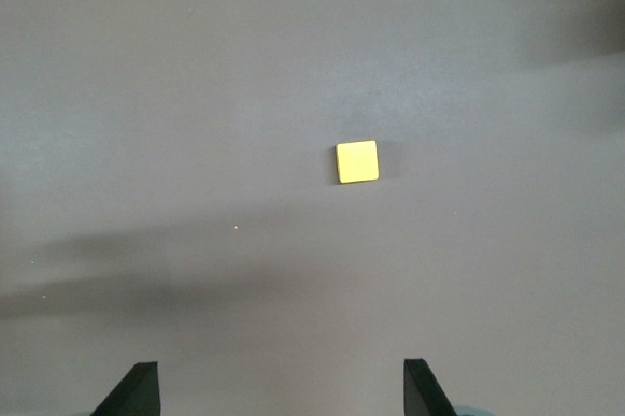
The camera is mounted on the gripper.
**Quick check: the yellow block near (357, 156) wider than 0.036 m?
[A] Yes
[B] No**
[A]

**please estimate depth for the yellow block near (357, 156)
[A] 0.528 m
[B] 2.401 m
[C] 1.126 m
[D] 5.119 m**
[A]

